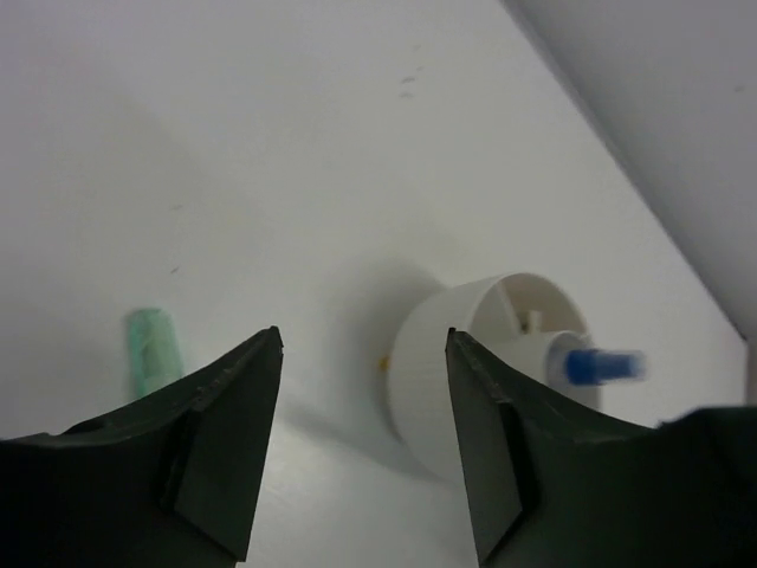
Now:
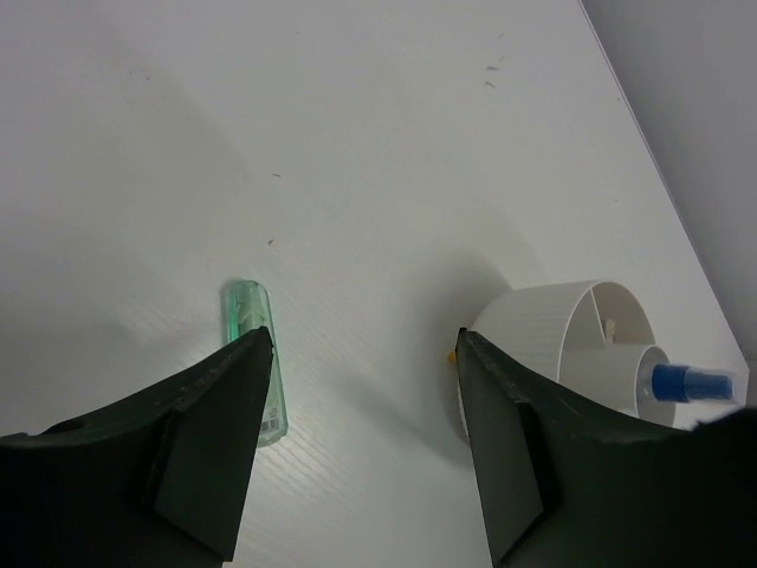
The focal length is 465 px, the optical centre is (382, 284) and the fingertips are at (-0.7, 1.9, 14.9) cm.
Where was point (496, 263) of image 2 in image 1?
[427, 266]
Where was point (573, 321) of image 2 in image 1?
[477, 317]
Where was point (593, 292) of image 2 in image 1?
[500, 286]
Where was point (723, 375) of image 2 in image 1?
[626, 354]
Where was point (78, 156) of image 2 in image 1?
out of view
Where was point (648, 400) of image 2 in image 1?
[566, 387]
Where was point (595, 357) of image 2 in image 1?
[509, 350]
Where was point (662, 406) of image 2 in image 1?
[582, 391]
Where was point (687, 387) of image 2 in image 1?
[596, 369]
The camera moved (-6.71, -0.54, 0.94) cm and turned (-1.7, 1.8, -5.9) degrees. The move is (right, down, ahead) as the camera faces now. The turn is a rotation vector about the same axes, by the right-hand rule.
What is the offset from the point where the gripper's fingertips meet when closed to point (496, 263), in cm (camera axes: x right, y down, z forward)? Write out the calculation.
In image 1: (427, 266)
Lens distortion: small
Corrected for the turn = (427, 266) rotated by (1.7, -1.8, 5.9) degrees = (415, 256)
Shift in x = 415 - 496 = -81 px
Pixels from centre = 415 - 382 = 33 px
Depth = (focal length * move right - pixels from centre * move ahead) / shift = (465 * (-6.71) - 33 * 0.94) / (-81) = (-3120.15 - 31.02) / (-81) = -3151.17 / (-81) = 38.9 cm
Right of the camera = (x - centre x) * depth / focal length = (496 - 382) * 38.9 / 465 = 9.5 cm
Down from the camera = (y - centre y) * depth / focal length = (263 - 284) * 38.9 / 465 = -1.8 cm
From the fingertips = (right, down, depth) - fingertips = (9.5, -1.8, 38.9) - (-0.7, 1.9, 14.9) = (10.2, -3.7, 24.0) cm
Would closing now pinch that exact spot? no
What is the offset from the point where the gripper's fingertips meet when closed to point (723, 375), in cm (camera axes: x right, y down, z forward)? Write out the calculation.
In image 1: (626, 354)
Lens distortion: small
Corrected for the turn = (626, 354) rotated by (1.7, -1.8, 5.9) degrees = (599, 362)
Shift in x = 599 - 723 = -124 px
Pixels from centre = 599 - 382 = 217 px
Depth = (focal length * move right - pixels from centre * move ahead) / shift = (465 * (-6.71) - 217 * 0.94) / (-124) = (-3120.15 - 203.98) / (-124) = -3324.13 / (-124) = 26.8 cm
Right of the camera ~ 19.9 cm
Down from the camera ~ 5.3 cm
From the fingertips = (right, down, depth) - fingertips = (19.9, 5.3, 26.8) - (-0.7, 1.9, 14.9) = (20.6, 3.4, 11.9) cm
Would closing now pinch that exact spot? no
